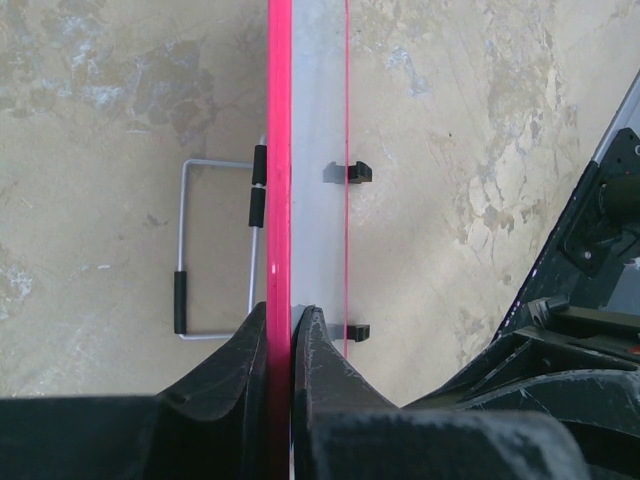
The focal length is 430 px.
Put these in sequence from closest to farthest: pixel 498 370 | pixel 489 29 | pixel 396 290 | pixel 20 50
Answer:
pixel 498 370
pixel 20 50
pixel 396 290
pixel 489 29

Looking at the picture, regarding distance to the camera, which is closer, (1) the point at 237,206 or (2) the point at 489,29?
(1) the point at 237,206

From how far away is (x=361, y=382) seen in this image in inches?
3.30

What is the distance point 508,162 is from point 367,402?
0.495m

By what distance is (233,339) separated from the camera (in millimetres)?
108

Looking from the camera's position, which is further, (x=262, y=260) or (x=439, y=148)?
(x=439, y=148)

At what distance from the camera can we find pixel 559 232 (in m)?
0.532

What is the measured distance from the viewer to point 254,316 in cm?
12.9

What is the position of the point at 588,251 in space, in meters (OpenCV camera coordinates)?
(0.335, 0.015, 0.540)

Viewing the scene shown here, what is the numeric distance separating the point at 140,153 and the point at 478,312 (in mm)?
387

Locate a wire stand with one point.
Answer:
[179,300]

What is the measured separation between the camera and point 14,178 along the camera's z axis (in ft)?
1.041

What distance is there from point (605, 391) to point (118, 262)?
0.329 m

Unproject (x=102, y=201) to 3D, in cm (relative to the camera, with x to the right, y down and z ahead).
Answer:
(-17.5, -3.1, 34.1)

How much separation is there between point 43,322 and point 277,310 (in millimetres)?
300

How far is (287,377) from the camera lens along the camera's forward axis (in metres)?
0.105

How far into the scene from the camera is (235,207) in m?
0.382

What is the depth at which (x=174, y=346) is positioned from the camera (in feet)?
1.183
